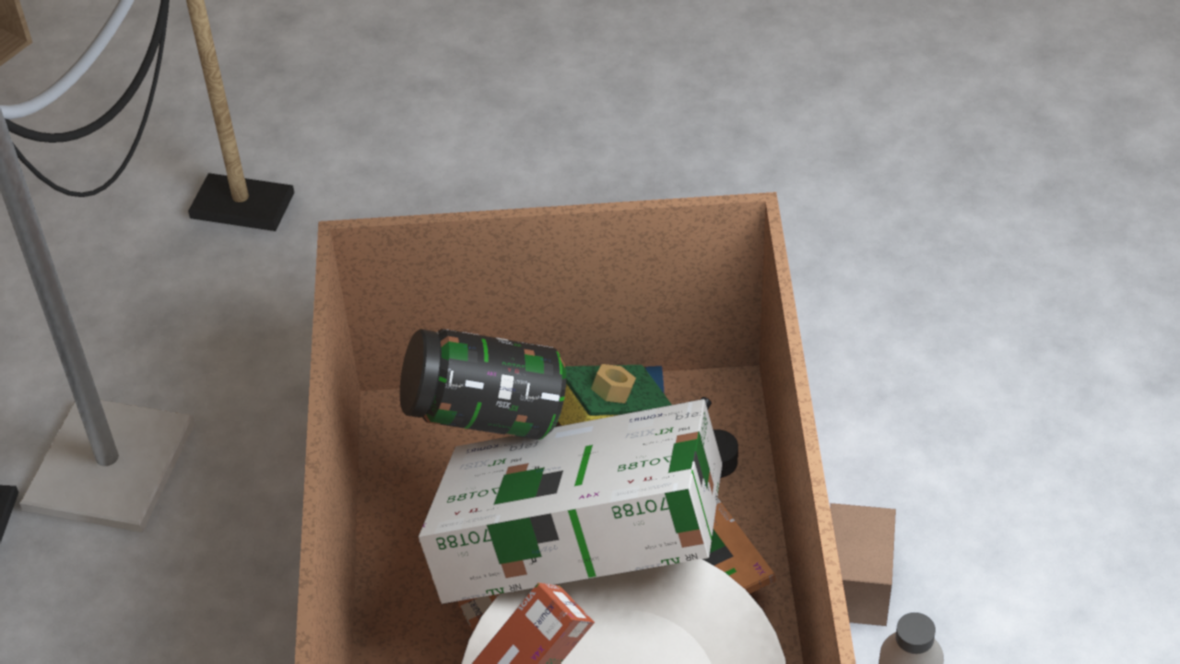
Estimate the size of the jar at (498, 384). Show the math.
Real size ~ 13.5 cm
Edge pixels: (402, 370), (564, 395)
Size in pixels = sqrt((564 - 402)**2 + (395 - 370)**2) = 164 px
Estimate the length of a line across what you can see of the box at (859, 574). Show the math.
Real size ~ 9.8 cm
Edge pixels: (857, 622), (863, 506)
Size in pixels = sqrt((863 - 857)**2 + (622 - 506)**2) = 116 px
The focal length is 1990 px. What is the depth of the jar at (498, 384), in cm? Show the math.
Distance = focal length * real size / size in pixels = 1990 * 13.5 / 164 = 163.8 cm
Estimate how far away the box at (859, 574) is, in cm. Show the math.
Distance = focal length * real size / size in pixels = 1990 * 9.8 / 116 = 168.1 cm
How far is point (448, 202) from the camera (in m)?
2.056
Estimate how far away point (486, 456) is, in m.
1.666
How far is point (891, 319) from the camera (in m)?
1.925
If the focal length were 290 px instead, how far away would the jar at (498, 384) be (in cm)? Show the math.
Distance = focal length * real size / size in pixels = 290 * 13.5 / 164 = 23.9 cm
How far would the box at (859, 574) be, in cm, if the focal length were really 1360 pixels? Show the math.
Distance = focal length * real size / size in pixels = 1360 * 9.8 / 116 = 114.9 cm
